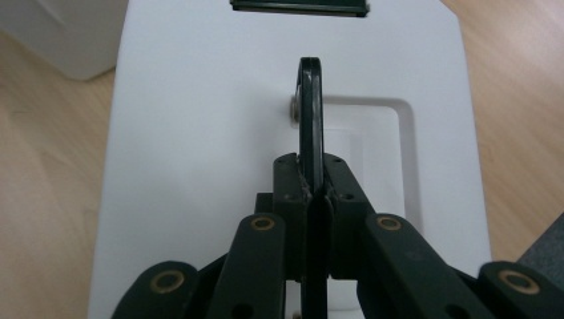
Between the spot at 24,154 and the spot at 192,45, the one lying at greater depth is the spot at 24,154.
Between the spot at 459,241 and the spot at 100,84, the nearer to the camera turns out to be the spot at 459,241.
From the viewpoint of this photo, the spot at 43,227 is two hundred eight millimetres away.
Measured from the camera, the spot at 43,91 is two hundred twenty-eight millimetres away.
